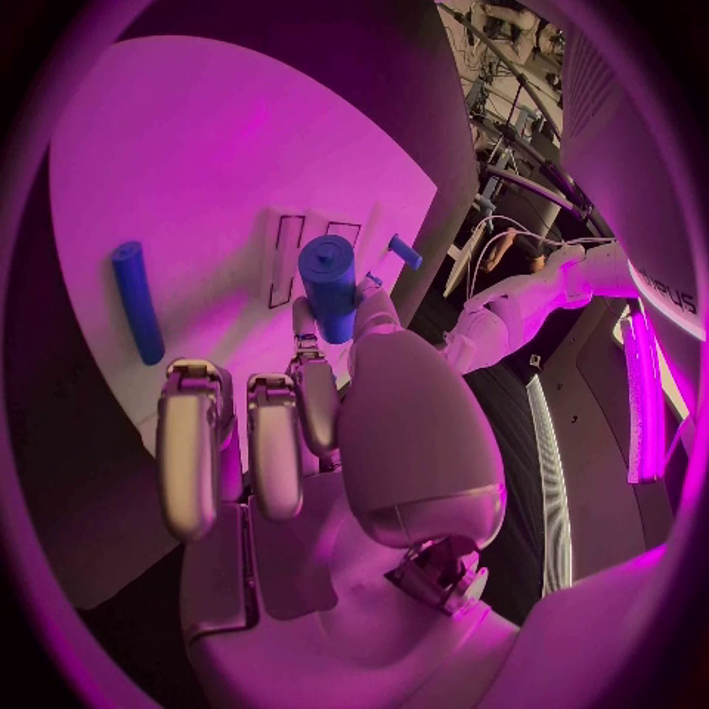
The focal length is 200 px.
<question>I'd like to know the distance between the spot at <488, 377> and the spot at <463, 146>.
[A] 386.1 cm
[B] 197.3 cm</question>
<answer>[B]</answer>
<question>Would you say the spot at <488, 200> or the spot at <448, 234> is farther from the camera?
[A] the spot at <448, 234>
[B] the spot at <488, 200></question>
<answer>[B]</answer>
<question>Report the depth value at the spot at <513, 393>.
[A] 104.6 cm
[B] 181.6 cm
[C] 60.3 cm
[D] 315.1 cm</question>
<answer>[B]</answer>
<question>How far does the camera sit from the spot at <488, 377>?
[A] 47.2 cm
[B] 172.8 cm
[C] 112.1 cm
[D] 72.7 cm</question>
<answer>[B]</answer>
<question>If you stretched a string from the spot at <448, 234> straight to the spot at <421, 322>, how long would it be?
[A] 248.7 cm
[B] 133.5 cm</question>
<answer>[B]</answer>
<question>Report the point-to-point distance between the spot at <361, 213> and the spot at <488, 200>.
[A] 66.6 cm
[B] 270.9 cm
[C] 546.4 cm
[D] 134.3 cm</question>
<answer>[D]</answer>
